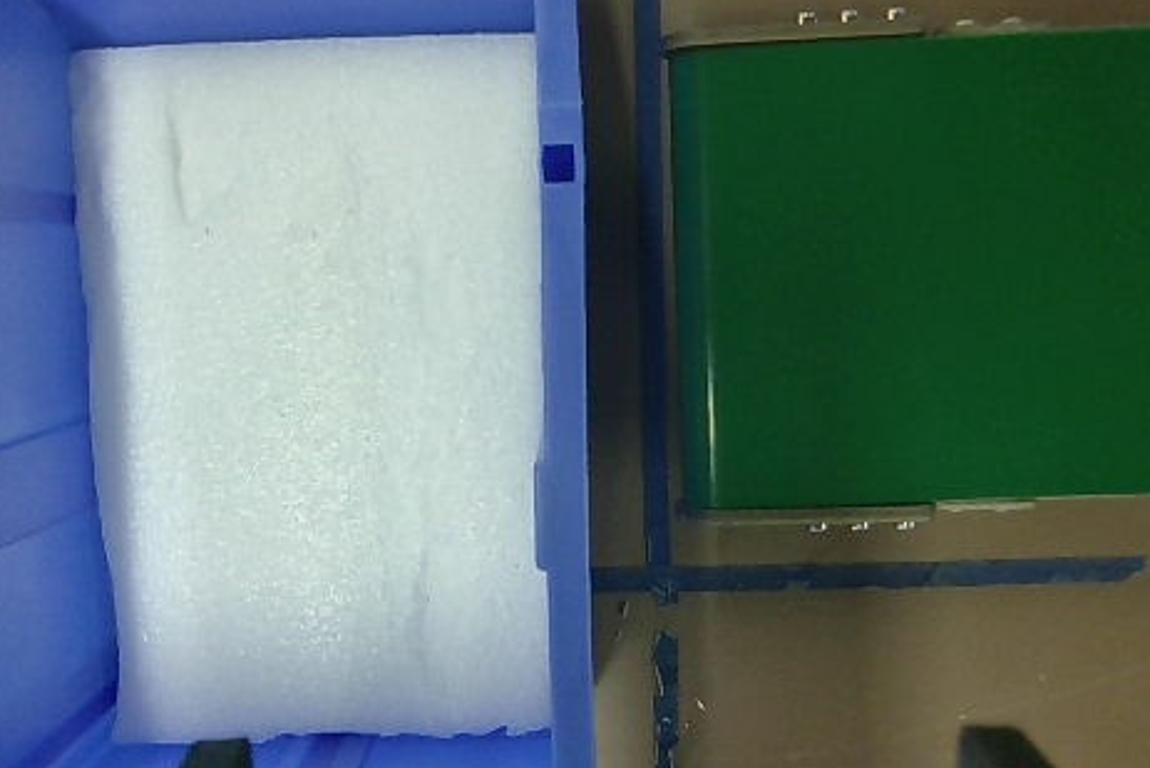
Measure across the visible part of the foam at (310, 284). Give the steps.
Physical size ≈ 25.1 cm
Edges: (303, 43), (325, 729)
Size in the image = sqrt((325 - 303)^2 + (729 - 43)^2) = 686 px
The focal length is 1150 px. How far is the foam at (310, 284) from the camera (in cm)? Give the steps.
Distance = focal length * physical size / size in the image = 1150 * 25.1 / 686 = 42.1 cm
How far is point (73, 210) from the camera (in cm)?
42.5
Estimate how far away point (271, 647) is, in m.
0.426
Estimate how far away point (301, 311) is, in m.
0.420
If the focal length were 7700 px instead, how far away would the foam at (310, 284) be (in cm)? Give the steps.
Distance = focal length * physical size / size in the image = 7700 * 25.1 / 686 = 281.7 cm
